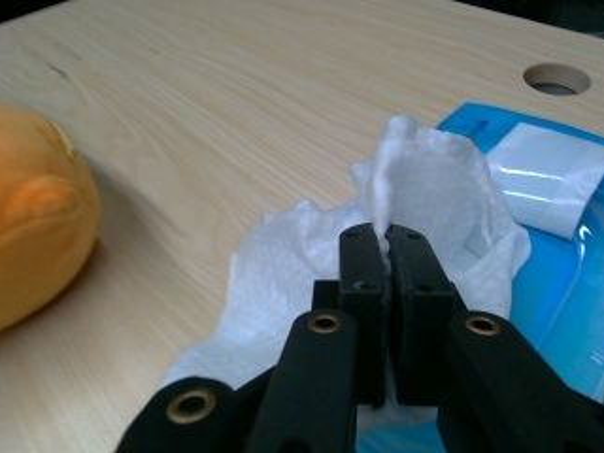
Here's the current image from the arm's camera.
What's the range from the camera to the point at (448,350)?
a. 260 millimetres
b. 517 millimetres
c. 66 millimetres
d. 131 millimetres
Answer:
c. 66 millimetres
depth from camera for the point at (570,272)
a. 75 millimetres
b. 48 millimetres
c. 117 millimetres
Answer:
c. 117 millimetres
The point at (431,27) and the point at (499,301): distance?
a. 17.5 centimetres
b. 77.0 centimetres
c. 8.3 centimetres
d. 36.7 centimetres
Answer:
d. 36.7 centimetres
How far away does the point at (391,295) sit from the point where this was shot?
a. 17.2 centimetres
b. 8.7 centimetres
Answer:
b. 8.7 centimetres
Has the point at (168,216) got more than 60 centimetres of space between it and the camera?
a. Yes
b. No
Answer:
b. No
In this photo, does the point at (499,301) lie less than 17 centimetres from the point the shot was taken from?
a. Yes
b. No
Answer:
a. Yes
